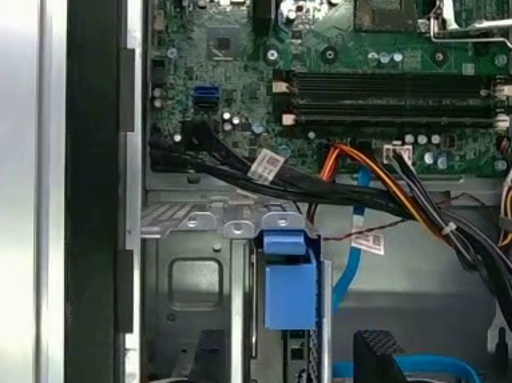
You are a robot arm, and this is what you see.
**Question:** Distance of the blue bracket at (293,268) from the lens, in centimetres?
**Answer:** Approximately 21.5 centimetres.

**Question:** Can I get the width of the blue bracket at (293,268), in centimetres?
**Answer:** I'd estimate 2.1 centimetres.

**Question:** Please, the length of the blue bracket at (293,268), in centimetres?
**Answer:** It's 4.0 centimetres long.

